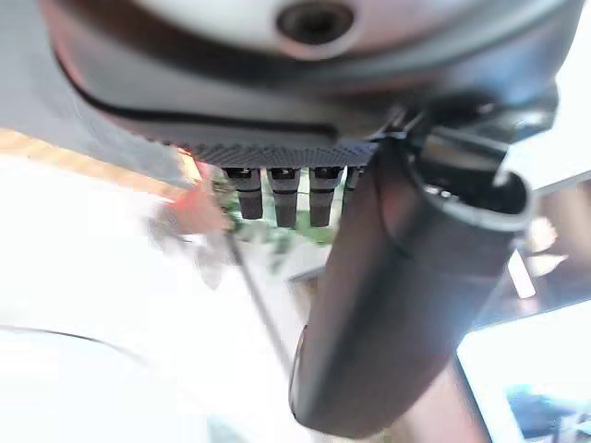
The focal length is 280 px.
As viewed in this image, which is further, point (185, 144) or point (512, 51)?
point (185, 144)

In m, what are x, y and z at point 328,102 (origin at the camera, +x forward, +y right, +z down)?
(0.050, 0.003, -0.023)

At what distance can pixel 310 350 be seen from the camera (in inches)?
3.18

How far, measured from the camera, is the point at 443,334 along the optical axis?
60 mm

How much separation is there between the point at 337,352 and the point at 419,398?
0.025m

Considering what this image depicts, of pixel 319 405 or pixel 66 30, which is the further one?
pixel 319 405

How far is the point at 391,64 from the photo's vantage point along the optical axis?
0.146 feet

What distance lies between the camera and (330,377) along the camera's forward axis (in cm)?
7.5

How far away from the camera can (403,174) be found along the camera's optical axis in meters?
0.052

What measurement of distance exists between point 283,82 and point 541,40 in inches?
1.52

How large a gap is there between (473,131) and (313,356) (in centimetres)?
6.7

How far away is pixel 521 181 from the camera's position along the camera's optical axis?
0.175ft

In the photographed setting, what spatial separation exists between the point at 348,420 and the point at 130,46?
99 millimetres

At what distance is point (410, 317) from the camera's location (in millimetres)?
59

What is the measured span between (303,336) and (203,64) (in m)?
0.082

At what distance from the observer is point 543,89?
0.047m

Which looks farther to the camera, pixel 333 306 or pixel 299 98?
pixel 333 306

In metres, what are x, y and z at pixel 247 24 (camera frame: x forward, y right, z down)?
(0.041, -0.009, -0.031)

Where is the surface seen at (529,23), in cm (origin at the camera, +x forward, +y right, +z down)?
(3.8, 3.0, -2.9)

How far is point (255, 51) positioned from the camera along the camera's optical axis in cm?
4.4

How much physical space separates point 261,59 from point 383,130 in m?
0.026
